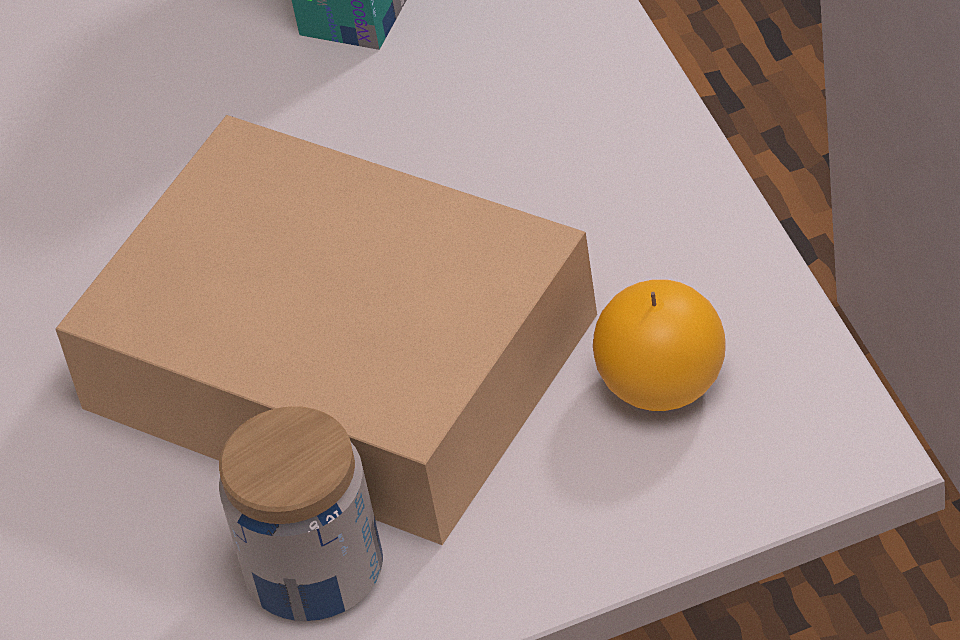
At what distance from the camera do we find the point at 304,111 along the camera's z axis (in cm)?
211.8

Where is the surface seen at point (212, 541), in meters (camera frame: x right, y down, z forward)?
(-0.159, 0.131, 1.887)

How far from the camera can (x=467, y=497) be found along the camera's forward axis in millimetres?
1875

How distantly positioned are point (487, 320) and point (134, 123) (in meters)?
0.373

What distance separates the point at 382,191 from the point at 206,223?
0.110 metres

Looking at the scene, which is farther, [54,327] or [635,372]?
[54,327]

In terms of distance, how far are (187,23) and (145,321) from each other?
1.148 ft

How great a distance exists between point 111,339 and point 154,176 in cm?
22.3

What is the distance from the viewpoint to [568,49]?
2126 mm

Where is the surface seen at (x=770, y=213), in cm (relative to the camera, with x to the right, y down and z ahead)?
(18.3, -6.7, 200.6)

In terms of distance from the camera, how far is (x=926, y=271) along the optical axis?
9.329ft

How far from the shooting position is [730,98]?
132.72 inches

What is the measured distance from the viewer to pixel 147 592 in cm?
186.8

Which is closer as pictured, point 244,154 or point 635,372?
point 635,372

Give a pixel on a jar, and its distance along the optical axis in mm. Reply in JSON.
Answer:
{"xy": [299, 513], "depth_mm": 1764}

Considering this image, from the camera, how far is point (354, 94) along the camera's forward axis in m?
2.122

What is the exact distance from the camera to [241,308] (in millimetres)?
1902
